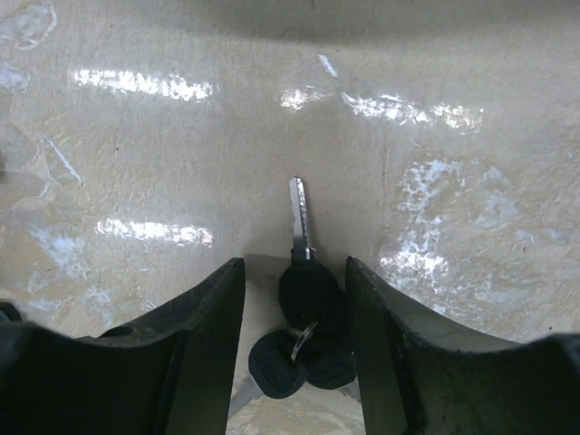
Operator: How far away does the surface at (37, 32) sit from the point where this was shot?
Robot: 13.5 centimeters
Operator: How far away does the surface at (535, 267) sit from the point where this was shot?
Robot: 14.8 centimeters
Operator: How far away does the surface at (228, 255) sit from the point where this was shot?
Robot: 15.3 centimeters
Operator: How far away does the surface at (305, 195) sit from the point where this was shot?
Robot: 14.5 centimeters
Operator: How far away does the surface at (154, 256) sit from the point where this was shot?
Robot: 15.5 centimeters
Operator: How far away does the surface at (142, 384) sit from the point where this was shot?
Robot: 5.5 centimeters
